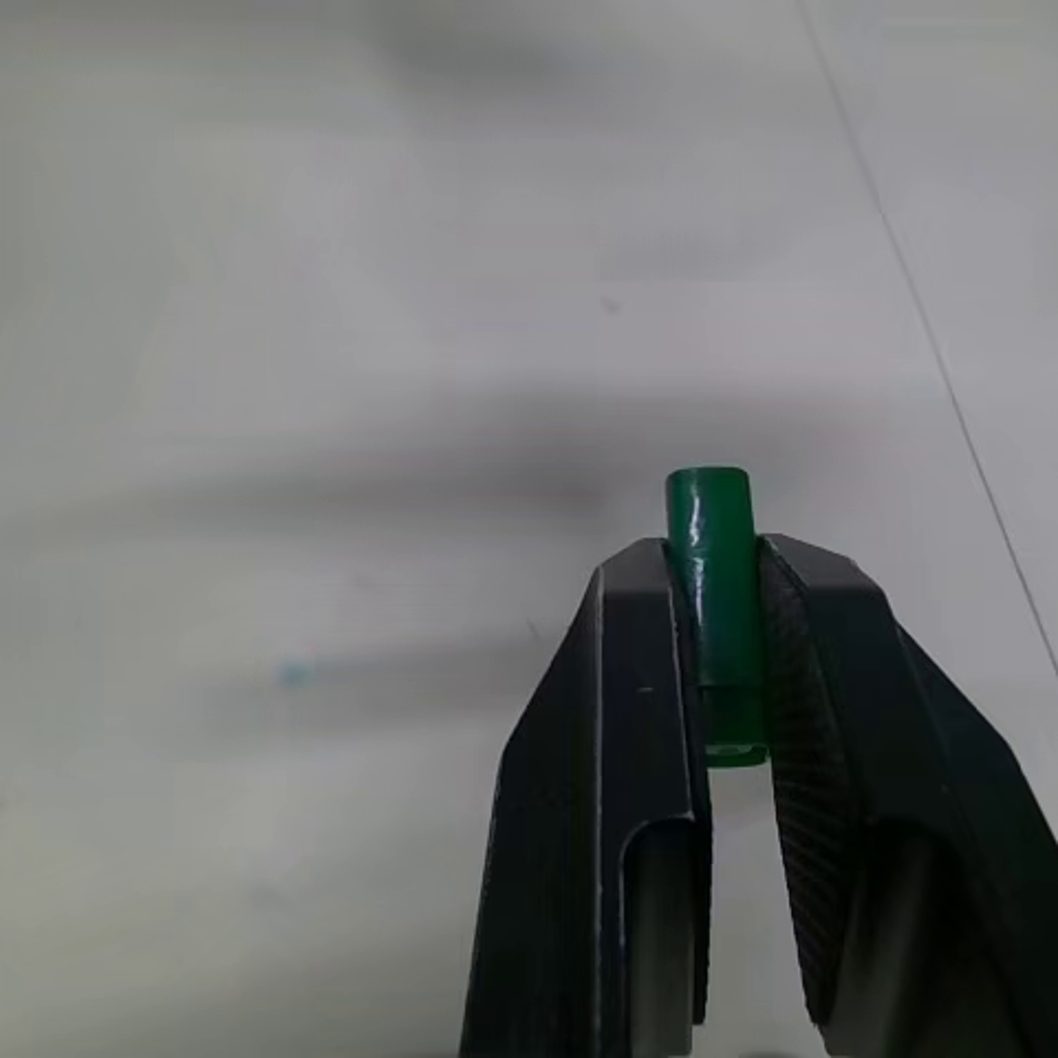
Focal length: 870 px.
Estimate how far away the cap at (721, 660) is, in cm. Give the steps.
Real span: about 3.3 cm
Edges: (709, 469), (728, 766)
Apparent span = sqrt((728 - 709)^2 + (766 - 469)^2) = 298 px
Depth = focal length * real span / apparent span = 870 * 3.3 / 298 = 9.6 cm
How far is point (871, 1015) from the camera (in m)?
0.066
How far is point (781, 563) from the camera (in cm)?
8.5
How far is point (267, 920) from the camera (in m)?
0.142
